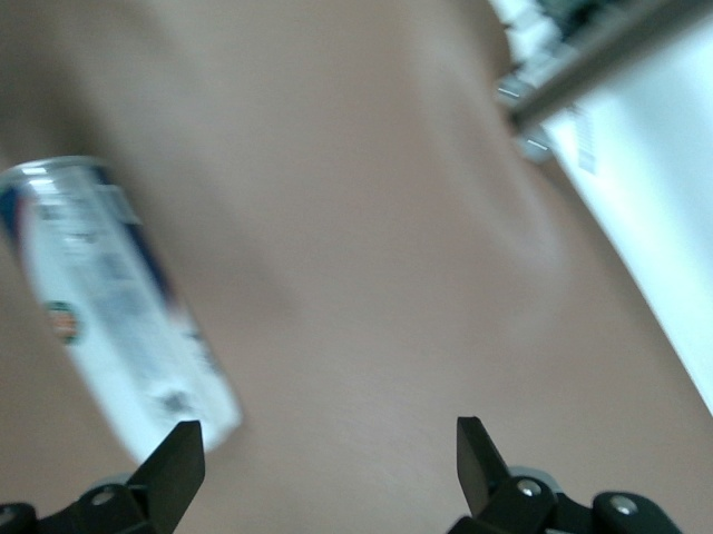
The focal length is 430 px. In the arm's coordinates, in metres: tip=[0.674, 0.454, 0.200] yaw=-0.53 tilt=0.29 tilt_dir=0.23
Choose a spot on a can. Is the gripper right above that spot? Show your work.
Can: at (113, 312)
Going straight down, the gripper lands at: (292, 360)
Error right in the image ≈ -0.122 m
Error up in the image ≈ 0.043 m
Image right, in the arm's axes = (cos(yaw), sin(yaw)) = (cos(-0.53), sin(-0.53)) = (0.863, -0.506)
Image up, in the arm's axes = (-sin(yaw), cos(yaw)) = (0.506, 0.863)
Move = error right * image right + error up * image up = -0.122 * (0.863, -0.506) + 0.043 * (0.506, 0.863) = (-0.084, 0.099) m
Target = tip + move = (0.674, 0.454) + (-0.084, 0.099) = (0.590, 0.553) m
Length of the move = sqrt((-0.084)^2 + 0.099^2) = 0.130 m
Lined up (within 0.02 m)? 0.130 >= 0.02, so no
